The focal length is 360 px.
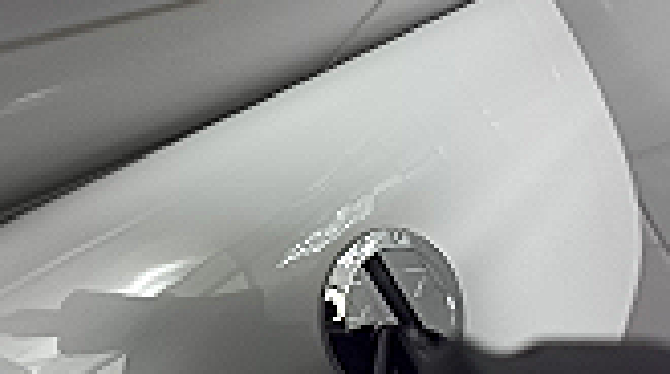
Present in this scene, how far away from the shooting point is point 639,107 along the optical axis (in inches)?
10.14

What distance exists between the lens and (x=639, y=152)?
261mm

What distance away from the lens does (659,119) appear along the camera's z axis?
249 millimetres

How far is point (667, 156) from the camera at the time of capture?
0.254 metres

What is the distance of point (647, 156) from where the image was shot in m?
0.260
